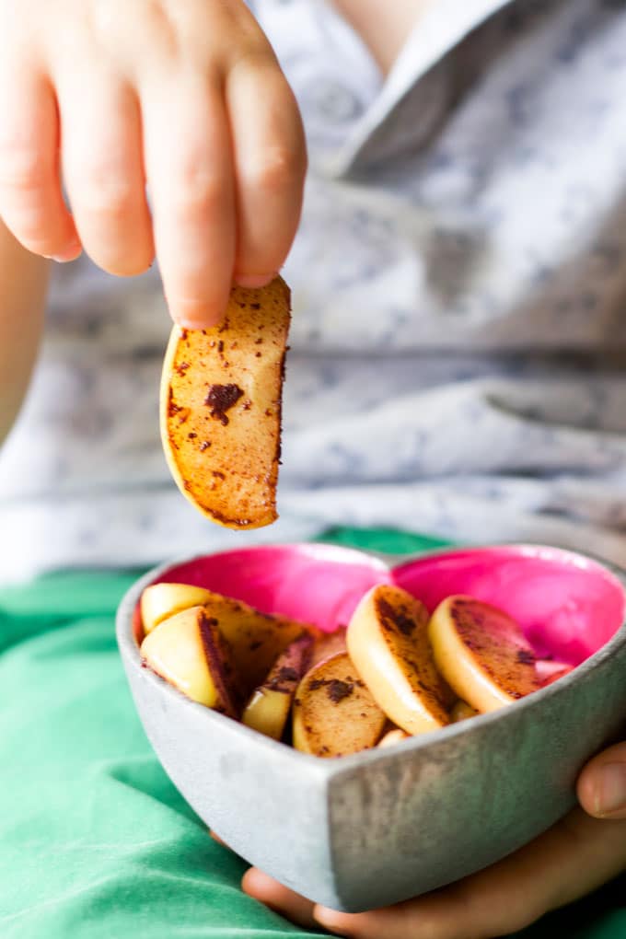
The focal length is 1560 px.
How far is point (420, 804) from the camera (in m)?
0.32
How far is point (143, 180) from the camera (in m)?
0.30
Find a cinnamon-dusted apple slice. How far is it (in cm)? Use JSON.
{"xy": [228, 409], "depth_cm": 34.6}
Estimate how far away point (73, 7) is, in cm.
31.8
